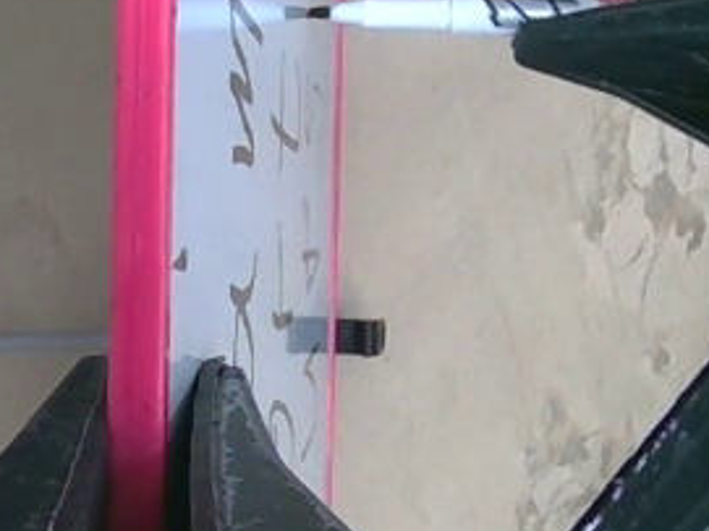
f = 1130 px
Input: depth from camera for the surface at (24, 286)
Measure in mm.
Output: About 361 millimetres.
Input: Depth ordering question: the surface at (634, 333) in front of the surface at (608, 69) relative to the camera? Return a boolean.
Output: False
Input: Could you figure out which of the surface at (634, 312) and the surface at (19, 64) is farther away?
Output: The surface at (634, 312).
Input: how far the surface at (634, 312) from the surface at (19, 64)
Measure in mm.
Output: About 318 millimetres.
Input: For this image, is the surface at (145, 92) less than 62 millimetres away from the camera? Return a boolean.
Output: False
